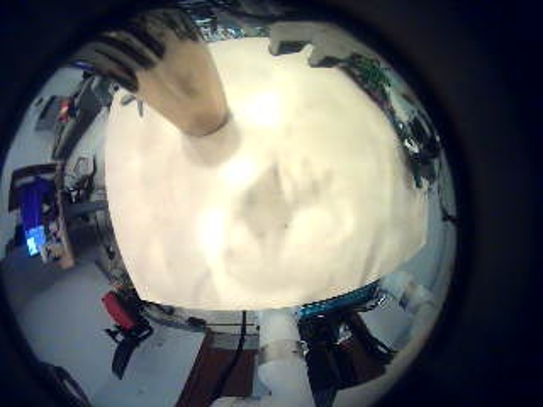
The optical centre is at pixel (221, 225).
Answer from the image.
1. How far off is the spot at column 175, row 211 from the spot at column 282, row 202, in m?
Roughly 0.202 metres
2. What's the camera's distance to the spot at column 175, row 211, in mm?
Roughly 245 millimetres
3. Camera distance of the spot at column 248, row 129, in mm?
Roughly 188 millimetres
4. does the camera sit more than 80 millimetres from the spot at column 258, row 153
Yep
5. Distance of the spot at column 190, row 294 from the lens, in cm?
Roughly 28.2 centimetres
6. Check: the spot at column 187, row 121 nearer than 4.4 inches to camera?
Nope
